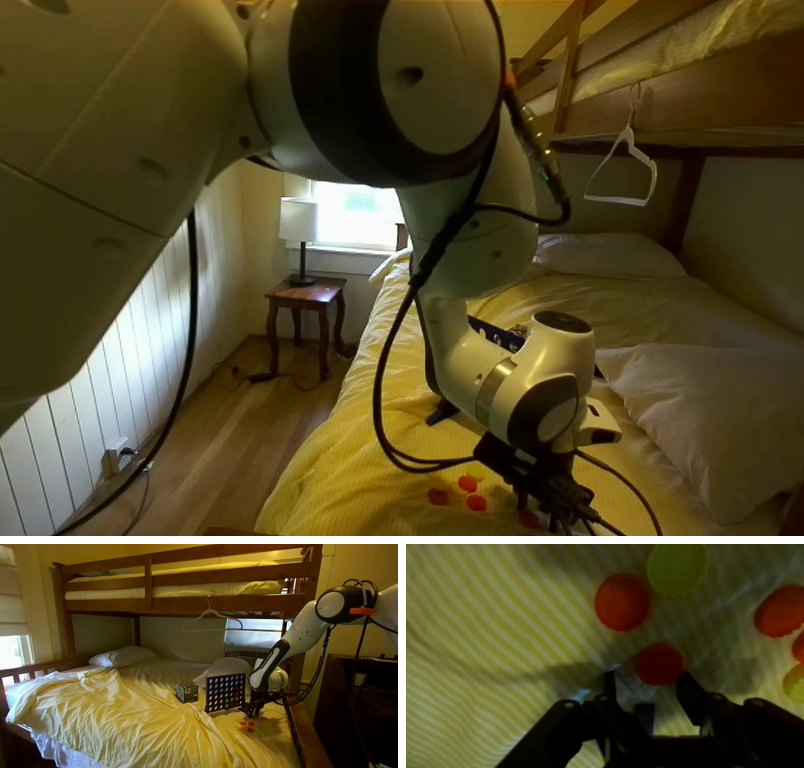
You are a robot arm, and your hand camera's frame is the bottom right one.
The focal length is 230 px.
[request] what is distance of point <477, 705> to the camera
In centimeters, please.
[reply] About 16.5 cm.
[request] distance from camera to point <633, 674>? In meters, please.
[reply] Depth: 0.157 m.
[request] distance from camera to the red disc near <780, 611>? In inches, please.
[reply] Close to 5.2 in.
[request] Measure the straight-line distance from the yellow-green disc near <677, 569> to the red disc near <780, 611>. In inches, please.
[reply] They're about 2.7 in apart.
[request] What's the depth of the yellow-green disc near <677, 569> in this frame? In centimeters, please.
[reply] The camera is 12.1 cm from the yellow-green disc near <677, 569>.
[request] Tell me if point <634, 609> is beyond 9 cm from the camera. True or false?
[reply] true
